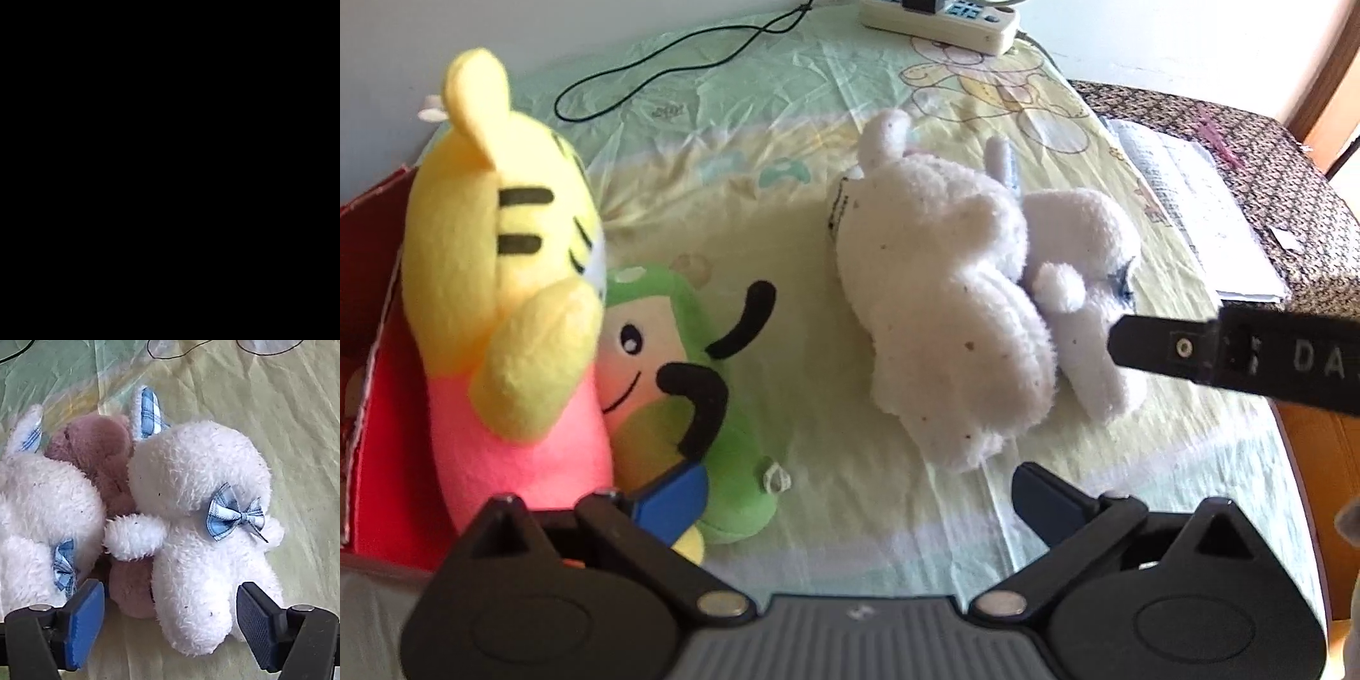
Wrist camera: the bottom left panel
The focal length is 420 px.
The camera depth at the white bunny seen at (204,525) is eight inches.
The point at (64,457) sits eleven inches from the camera.
The point at (135,428) lies at a distance from the white bunny seen at (204,525) of about three inches.
In terms of distance to the camera, between the point at (108,466) and the point at (210,379) the larger belongs to the point at (210,379).
